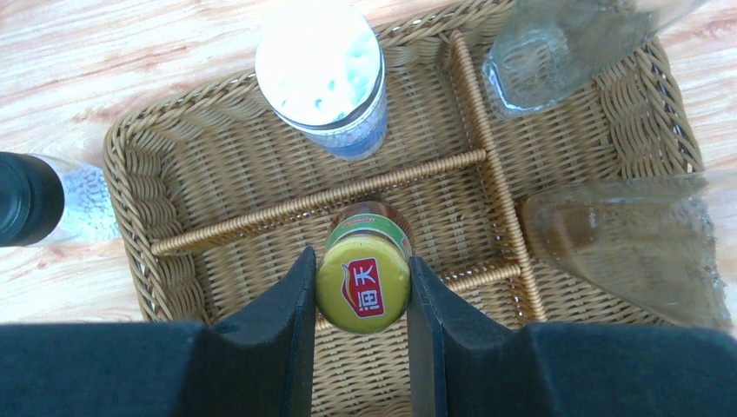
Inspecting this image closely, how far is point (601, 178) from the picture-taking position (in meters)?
0.306

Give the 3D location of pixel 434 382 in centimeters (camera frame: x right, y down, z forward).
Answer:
(1.2, 3.5, 7.7)

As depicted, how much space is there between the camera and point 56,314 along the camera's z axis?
340 millimetres

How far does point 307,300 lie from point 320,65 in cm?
11.1

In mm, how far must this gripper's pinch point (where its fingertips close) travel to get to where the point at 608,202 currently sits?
113

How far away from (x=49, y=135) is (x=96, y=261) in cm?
12.3

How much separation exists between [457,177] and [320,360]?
0.251 metres

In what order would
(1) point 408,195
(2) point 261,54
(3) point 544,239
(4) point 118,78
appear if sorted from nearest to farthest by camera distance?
(2) point 261,54, (3) point 544,239, (1) point 408,195, (4) point 118,78

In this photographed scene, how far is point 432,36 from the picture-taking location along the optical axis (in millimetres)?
270

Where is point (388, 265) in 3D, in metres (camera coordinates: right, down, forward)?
(0.004, 0.017, 0.122)

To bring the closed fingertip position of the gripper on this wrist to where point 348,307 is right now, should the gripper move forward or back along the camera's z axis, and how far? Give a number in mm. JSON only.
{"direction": "back", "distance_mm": 26}

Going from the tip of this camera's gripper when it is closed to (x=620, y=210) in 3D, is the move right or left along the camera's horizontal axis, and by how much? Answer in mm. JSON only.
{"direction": "right", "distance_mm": 107}

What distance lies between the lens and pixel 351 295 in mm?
123

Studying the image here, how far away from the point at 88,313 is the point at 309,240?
21.8 centimetres

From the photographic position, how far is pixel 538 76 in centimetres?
22.8

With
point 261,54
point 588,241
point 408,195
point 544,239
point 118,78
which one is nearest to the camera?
point 261,54

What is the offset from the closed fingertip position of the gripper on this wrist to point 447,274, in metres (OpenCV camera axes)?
(0.057, 0.030, 0.144)

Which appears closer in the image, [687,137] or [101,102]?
[687,137]

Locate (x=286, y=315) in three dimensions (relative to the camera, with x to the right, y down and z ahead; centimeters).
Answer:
(-2.0, 2.3, 8.5)

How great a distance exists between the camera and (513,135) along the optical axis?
0.310 metres

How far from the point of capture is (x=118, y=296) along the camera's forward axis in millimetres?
337

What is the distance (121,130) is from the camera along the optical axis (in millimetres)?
271

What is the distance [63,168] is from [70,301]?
150mm

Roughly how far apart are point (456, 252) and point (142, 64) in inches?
12.77

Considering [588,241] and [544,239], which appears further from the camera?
[544,239]

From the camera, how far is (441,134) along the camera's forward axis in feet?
1.030

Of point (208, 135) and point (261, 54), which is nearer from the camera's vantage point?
point (261, 54)
